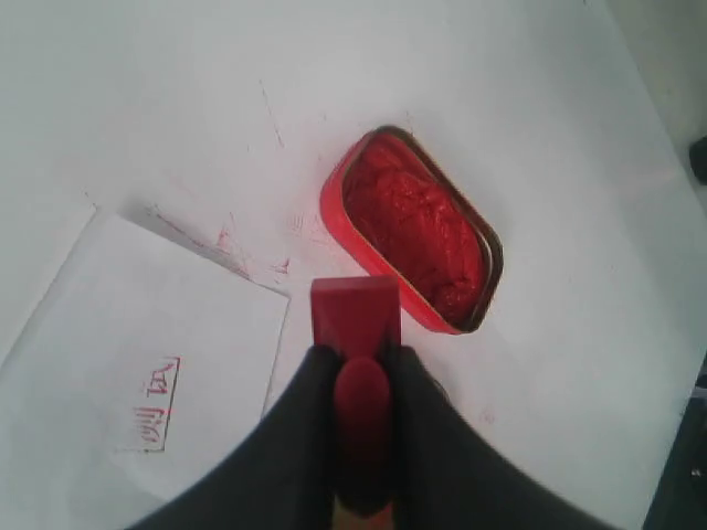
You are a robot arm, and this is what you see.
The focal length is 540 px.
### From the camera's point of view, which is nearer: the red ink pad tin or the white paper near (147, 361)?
the white paper

